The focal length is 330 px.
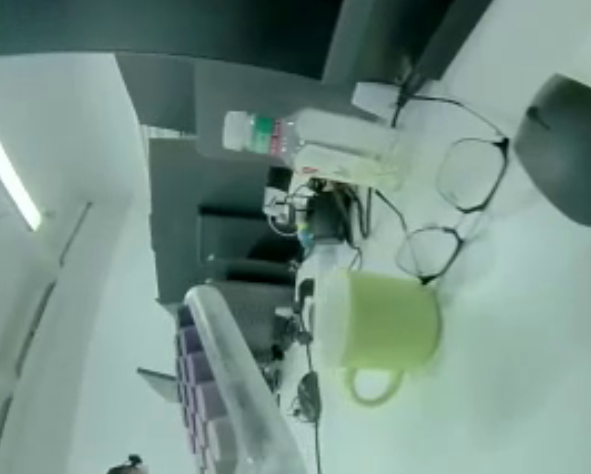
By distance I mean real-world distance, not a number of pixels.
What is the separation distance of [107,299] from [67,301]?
19.06 inches

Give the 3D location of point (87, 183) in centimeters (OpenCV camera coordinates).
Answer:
(-253.6, -76.3, 385.5)

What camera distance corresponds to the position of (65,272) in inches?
135.71

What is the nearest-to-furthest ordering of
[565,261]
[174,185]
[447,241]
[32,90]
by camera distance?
[565,261] → [447,241] → [174,185] → [32,90]

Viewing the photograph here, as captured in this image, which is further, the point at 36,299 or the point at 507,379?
the point at 36,299

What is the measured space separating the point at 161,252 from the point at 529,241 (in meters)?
0.953

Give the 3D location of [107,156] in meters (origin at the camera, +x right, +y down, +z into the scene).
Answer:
(-2.082, -0.980, 3.580)

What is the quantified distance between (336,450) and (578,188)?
1.447 ft

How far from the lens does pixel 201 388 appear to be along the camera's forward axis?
4.65 inches

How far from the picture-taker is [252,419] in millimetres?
102

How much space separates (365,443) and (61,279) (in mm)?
4130

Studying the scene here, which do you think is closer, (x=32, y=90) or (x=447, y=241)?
(x=447, y=241)

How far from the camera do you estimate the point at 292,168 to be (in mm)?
372

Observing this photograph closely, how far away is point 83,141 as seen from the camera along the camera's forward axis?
3.367m

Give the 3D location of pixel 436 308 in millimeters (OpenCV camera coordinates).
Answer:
(122, 57, 270)

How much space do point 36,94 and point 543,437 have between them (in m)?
4.096

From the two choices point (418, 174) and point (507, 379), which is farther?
point (418, 174)

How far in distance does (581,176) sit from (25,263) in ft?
13.776

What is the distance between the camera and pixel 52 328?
3.024 m

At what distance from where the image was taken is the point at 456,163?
282 millimetres

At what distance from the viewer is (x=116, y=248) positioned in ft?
12.183

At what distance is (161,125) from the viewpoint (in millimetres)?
802

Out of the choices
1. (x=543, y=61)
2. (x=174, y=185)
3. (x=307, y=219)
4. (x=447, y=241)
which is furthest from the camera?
(x=174, y=185)
